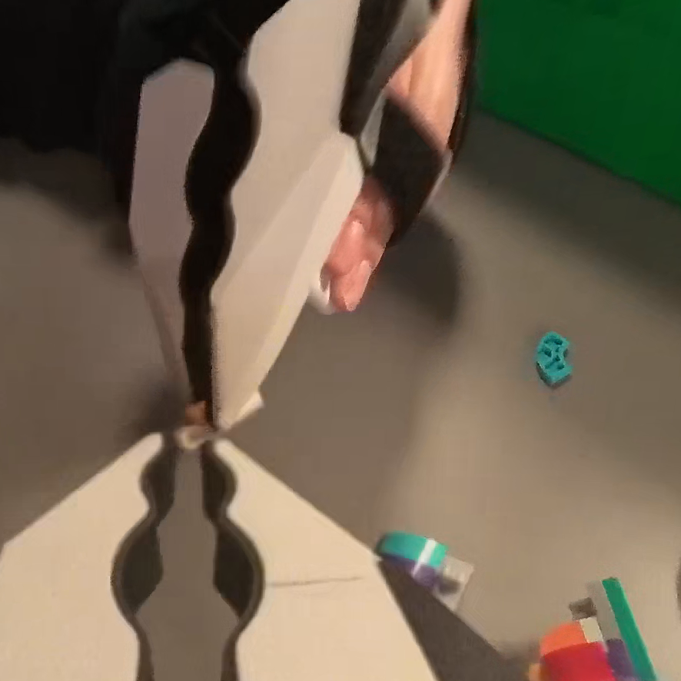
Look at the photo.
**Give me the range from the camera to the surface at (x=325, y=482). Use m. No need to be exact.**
0.19 metres.

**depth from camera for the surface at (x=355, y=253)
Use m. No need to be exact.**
0.18 metres.

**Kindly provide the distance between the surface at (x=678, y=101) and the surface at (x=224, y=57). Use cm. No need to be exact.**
16 centimetres.

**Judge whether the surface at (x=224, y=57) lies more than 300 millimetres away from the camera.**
No.

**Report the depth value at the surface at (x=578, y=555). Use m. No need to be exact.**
0.18 metres.

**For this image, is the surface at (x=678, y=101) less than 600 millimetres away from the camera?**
Yes.

